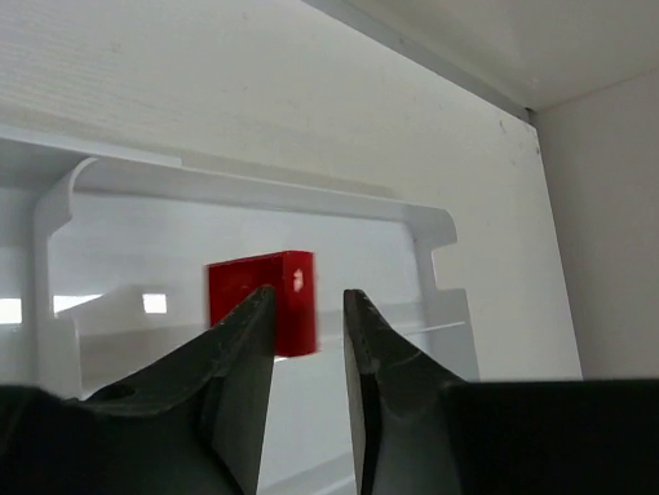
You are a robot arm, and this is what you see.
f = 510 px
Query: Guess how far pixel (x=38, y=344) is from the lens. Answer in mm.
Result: Approximately 181 mm
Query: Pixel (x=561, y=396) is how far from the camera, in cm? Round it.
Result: Approximately 3 cm
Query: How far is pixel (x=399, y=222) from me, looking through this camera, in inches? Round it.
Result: Approximately 14 in
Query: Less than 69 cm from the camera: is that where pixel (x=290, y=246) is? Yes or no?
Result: Yes
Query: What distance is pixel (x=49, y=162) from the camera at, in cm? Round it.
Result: Approximately 17 cm
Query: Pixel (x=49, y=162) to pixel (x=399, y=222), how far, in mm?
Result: Approximately 242 mm
